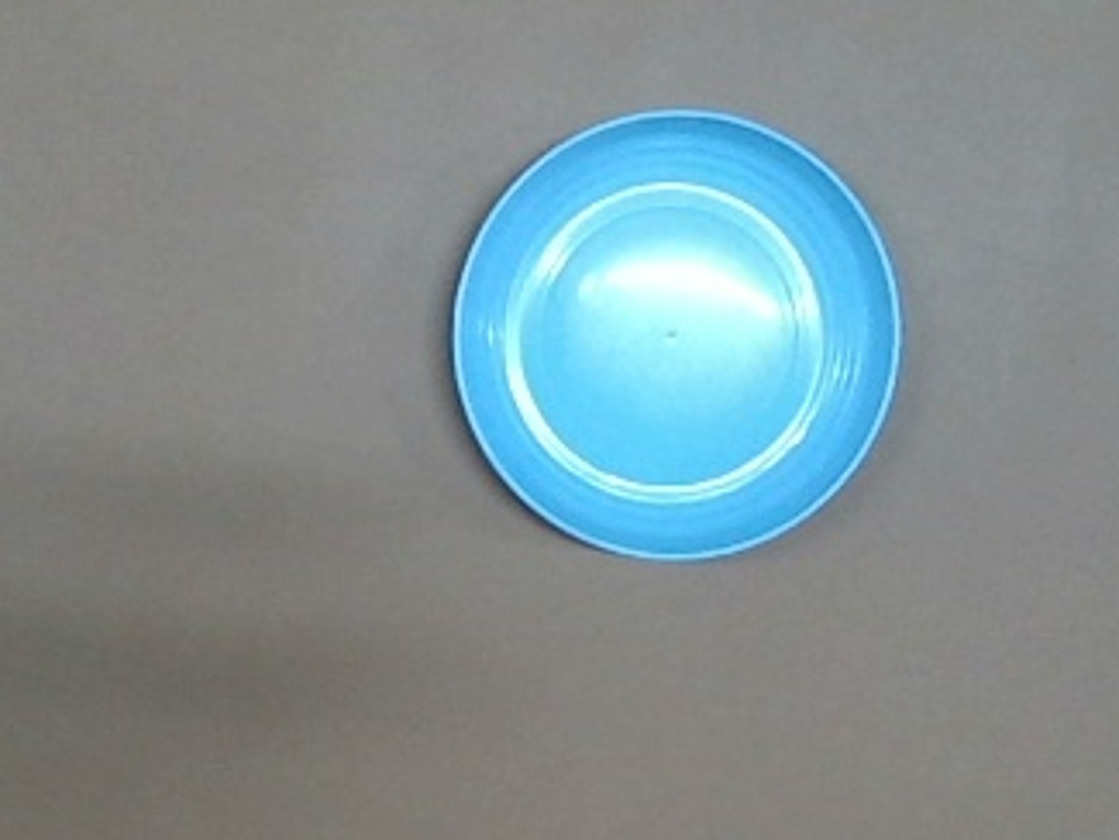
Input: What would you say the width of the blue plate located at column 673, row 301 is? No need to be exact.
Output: 20 cm
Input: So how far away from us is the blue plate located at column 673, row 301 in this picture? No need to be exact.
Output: 60 cm
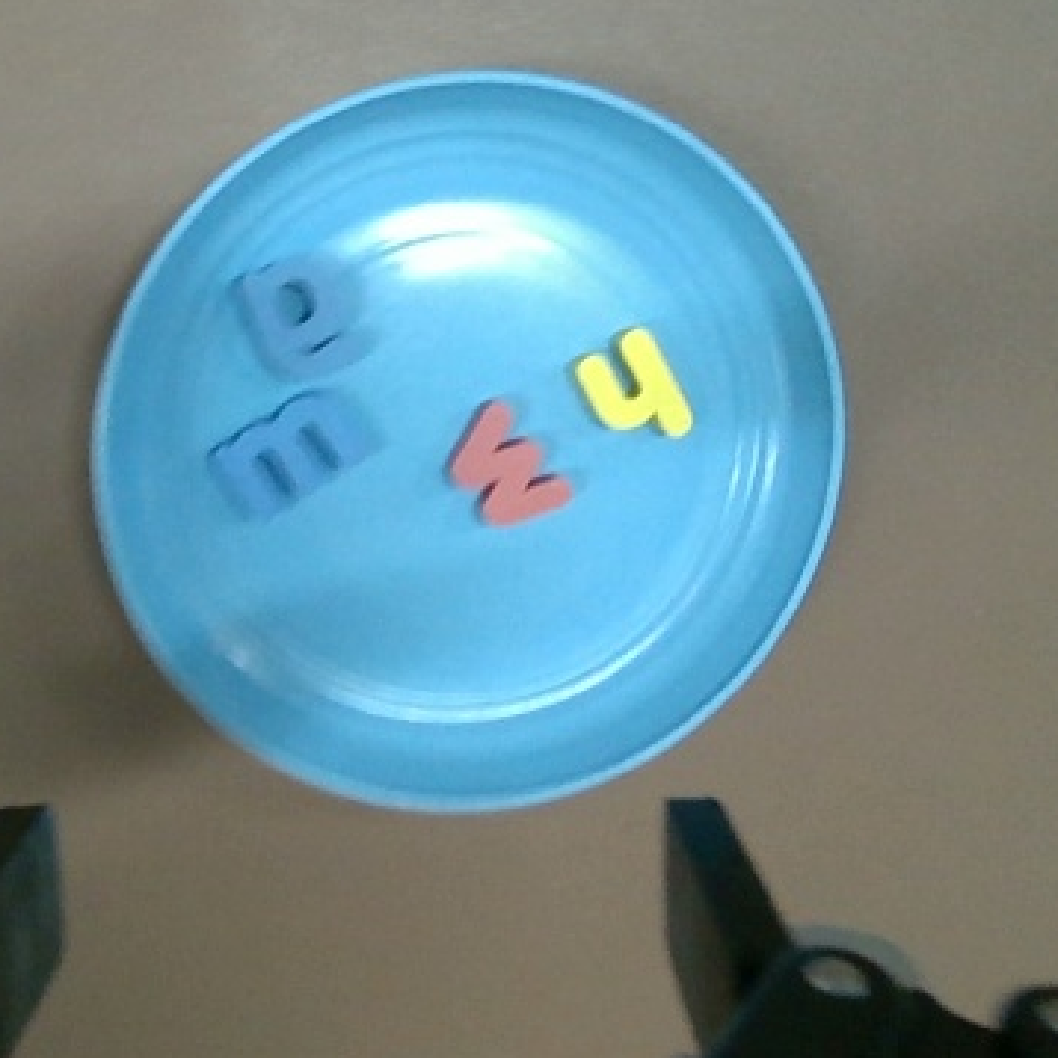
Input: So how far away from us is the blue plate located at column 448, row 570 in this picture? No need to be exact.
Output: 32 cm
